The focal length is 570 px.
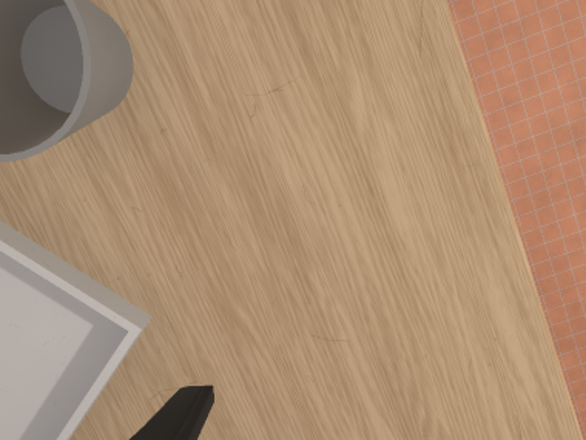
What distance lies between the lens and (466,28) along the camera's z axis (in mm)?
1075

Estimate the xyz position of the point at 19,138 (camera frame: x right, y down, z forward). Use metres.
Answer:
(-0.120, -0.036, 0.267)

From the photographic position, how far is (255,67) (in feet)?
0.989

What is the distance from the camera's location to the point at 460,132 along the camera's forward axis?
0.976ft

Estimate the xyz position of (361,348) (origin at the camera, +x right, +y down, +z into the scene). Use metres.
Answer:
(0.041, 0.075, 0.331)

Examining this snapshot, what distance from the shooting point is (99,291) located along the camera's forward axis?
33.1 centimetres

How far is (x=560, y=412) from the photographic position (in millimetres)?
328

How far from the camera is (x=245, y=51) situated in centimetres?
30.0

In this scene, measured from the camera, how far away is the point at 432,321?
323 millimetres

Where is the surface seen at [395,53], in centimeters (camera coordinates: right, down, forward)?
(5.3, -8.5, 29.2)

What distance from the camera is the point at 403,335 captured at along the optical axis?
0.327 metres

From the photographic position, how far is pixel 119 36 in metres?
0.288
